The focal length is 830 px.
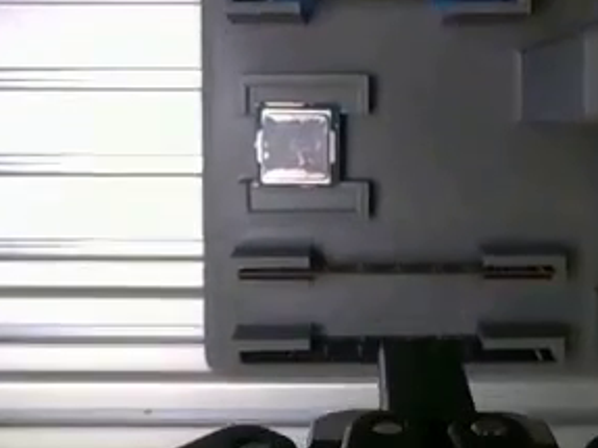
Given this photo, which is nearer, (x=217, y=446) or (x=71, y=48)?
(x=217, y=446)

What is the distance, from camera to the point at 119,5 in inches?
14.77

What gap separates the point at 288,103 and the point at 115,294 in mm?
122

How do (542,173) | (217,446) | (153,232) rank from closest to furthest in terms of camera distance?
(217,446) < (542,173) < (153,232)

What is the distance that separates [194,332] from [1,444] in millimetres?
107

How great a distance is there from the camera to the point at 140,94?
0.38 m

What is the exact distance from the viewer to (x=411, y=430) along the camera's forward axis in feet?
0.39

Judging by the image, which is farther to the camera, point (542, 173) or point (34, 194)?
point (34, 194)

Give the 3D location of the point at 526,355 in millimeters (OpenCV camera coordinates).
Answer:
(99, 57, 359)

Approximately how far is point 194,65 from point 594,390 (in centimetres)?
23.9

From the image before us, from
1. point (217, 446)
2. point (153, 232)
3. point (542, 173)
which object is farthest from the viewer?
point (153, 232)

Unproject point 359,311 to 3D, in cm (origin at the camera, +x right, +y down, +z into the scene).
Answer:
(2.8, 3.9, 37.7)

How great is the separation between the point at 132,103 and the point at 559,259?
203 mm

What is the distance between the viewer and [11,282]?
39.6cm

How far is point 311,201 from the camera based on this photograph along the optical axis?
36.4 cm

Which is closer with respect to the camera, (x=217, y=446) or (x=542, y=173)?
(x=217, y=446)

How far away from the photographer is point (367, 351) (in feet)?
1.24

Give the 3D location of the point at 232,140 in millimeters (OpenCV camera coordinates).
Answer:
(-29, -38, 370)

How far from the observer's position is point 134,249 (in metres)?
0.39

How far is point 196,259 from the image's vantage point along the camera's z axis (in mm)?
388

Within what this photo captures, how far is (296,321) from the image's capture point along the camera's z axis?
0.38 meters

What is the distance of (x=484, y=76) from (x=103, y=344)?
0.21 metres

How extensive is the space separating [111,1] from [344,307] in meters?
0.17
